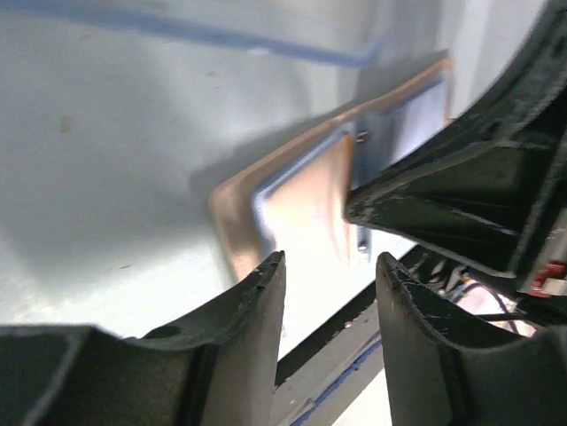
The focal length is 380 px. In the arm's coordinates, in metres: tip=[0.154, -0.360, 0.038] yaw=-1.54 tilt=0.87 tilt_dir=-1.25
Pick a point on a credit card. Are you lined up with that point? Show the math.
Credit card: at (306, 209)
Spot straight below the gripper: (279, 230)
Gap right in the picture: about 0.016 m
Gap up in the picture: about 0.003 m
Picture right, in the arm's axes = (cos(yaw), sin(yaw)) = (cos(-1.54), sin(-1.54)) = (0.031, -1.000)
Picture up, in the arm's axes = (-sin(yaw), cos(yaw)) = (1.000, 0.031)
Move = gap right * picture right + gap up * picture up = 0.016 * (0.031, -1.000) + 0.003 * (1.000, 0.031) = (0.003, -0.016) m
Goal = tip + move = (0.154, -0.360) + (0.003, -0.016) = (0.157, -0.376) m
Length of the move = sqrt(0.003^2 + (-0.016)^2) = 0.016 m
Lined up (within 0.02 m)? 0.016 < 0.02, so yes
